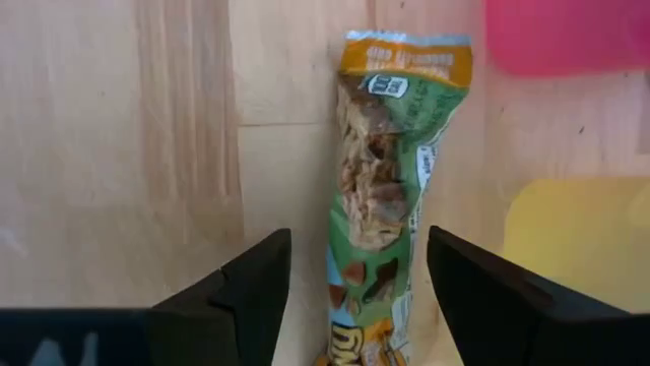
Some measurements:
distance camera to the spot at <481, 29>:
123 millimeters
viewer distance to the spot at <507, 331>:
65 millimeters
the spot at <276, 36> distance from viewpoint:
100 millimeters
3D distance between the spot at <465, 256> and the spot at <172, 221>:
82 millimeters
